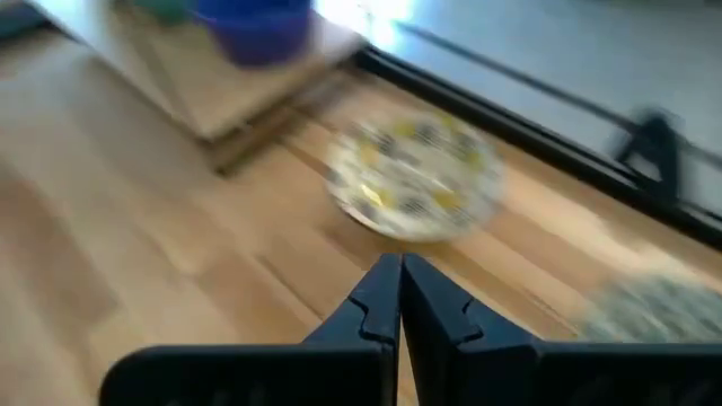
Input: please estimate depth for the point at x=163, y=50
Use centimeters. Use a full sentence.
Output: The range from the camera to the point at x=163, y=50 is 37.1 cm.
Input: Which one is more in the foreground, the point at x=433, y=192 or the point at x=304, y=147? Use a full sentence.
Output: Between the point at x=433, y=192 and the point at x=304, y=147, the one closer to the camera is the point at x=433, y=192.
Input: Which of the point at x=690, y=24 and the point at x=586, y=262 is at the greater distance from the camera? Use a full sentence.
Output: For the point at x=690, y=24 versus the point at x=586, y=262, the deeper object is the point at x=690, y=24.
Input: Depth to the point at x=248, y=315, please. Use centimeters. Use a full sentence.
Output: From where the picture was taken, the point at x=248, y=315 is about 25.6 cm away.
Input: Estimate depth: the point at x=468, y=215. Use centimeters. Use a full sentence.
Output: Seen from the camera, the point at x=468, y=215 lies at a depth of 25.5 cm.
Input: Please determine how far apart the point at x=248, y=315 and the point at x=163, y=50 are. Use centimeters. Use a full sentence.
Output: The 3D distance between the point at x=248, y=315 and the point at x=163, y=50 comes to 28.8 cm.
